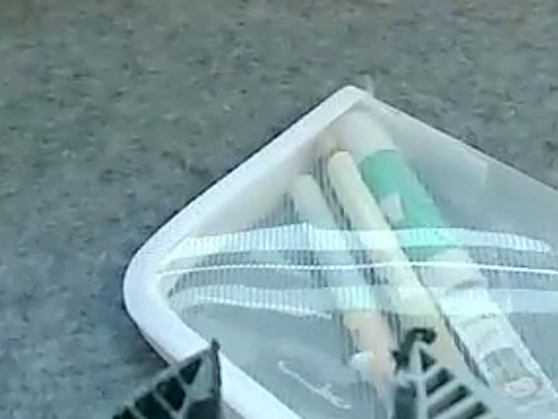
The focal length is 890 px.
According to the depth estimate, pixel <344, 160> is 13.3 in from the camera.
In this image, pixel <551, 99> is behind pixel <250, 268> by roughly 2.7 in.
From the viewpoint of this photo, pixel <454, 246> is 12.3 in away.
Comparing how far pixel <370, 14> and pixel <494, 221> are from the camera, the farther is pixel <370, 14>.
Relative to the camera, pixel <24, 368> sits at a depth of 10.9 in.
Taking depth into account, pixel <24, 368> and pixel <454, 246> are 5.9 in apart.
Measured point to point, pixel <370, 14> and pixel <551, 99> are 3.6 in apart.
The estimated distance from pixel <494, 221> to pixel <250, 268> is 3.6 in.
